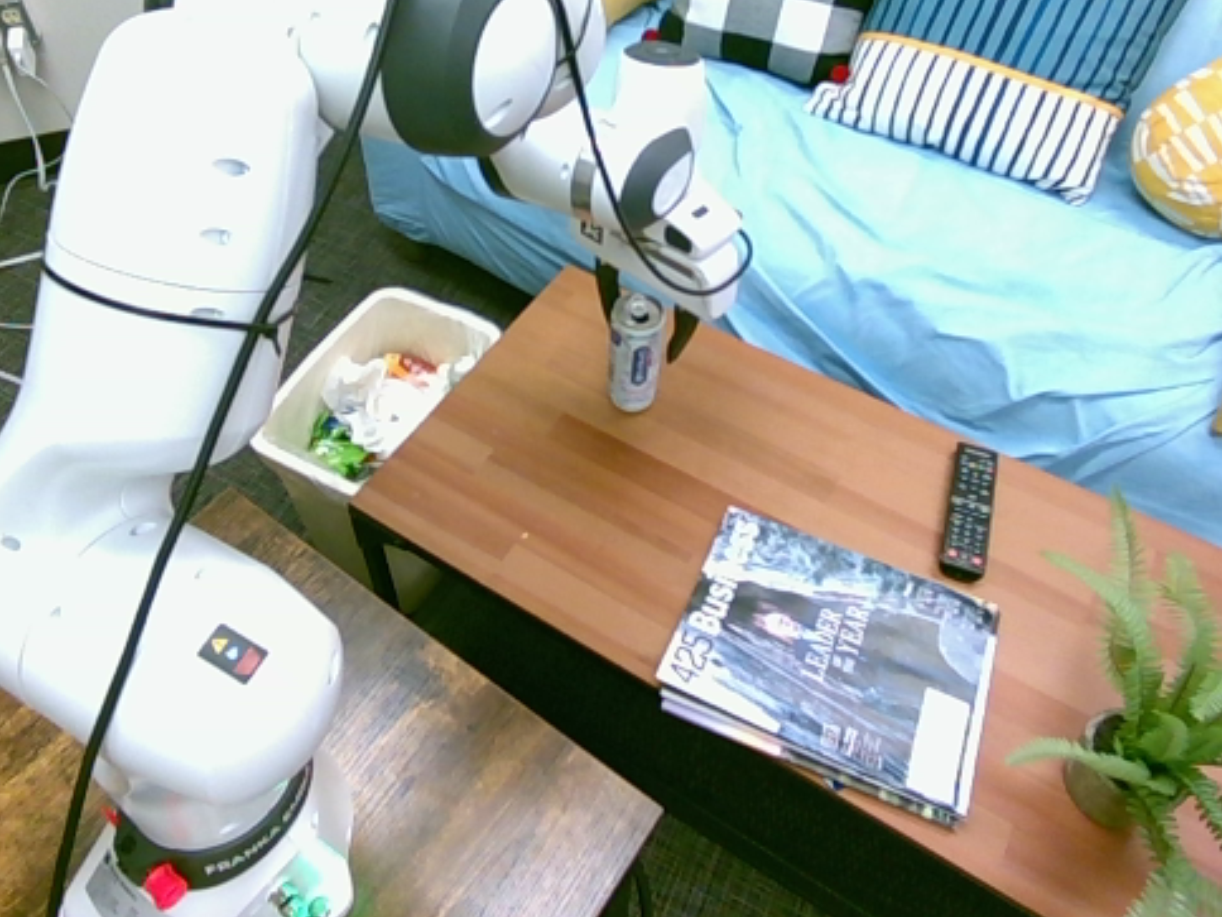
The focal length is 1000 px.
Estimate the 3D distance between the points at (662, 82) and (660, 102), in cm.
1.8
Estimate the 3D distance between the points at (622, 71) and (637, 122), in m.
0.062
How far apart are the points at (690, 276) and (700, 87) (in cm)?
18.6
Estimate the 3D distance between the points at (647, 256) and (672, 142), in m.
0.185
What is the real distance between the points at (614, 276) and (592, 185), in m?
0.254
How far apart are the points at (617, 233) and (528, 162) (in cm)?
19.8
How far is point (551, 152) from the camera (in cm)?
84.1
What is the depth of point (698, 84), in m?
0.870
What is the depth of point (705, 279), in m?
0.942
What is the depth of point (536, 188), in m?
0.861
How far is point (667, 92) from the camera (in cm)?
84.6
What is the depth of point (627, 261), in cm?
102.9
